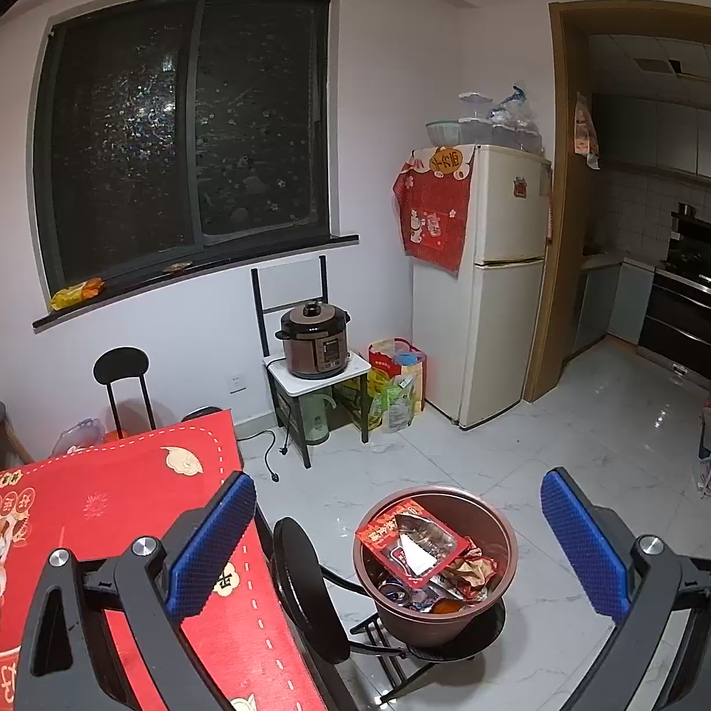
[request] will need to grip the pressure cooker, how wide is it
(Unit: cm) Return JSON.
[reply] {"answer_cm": 27.0}
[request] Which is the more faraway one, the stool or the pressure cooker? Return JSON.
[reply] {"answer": "pressure cooker"}
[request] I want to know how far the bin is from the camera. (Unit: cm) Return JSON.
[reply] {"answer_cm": 46.9}
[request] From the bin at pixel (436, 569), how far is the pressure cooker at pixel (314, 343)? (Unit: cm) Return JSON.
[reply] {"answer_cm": 101.6}
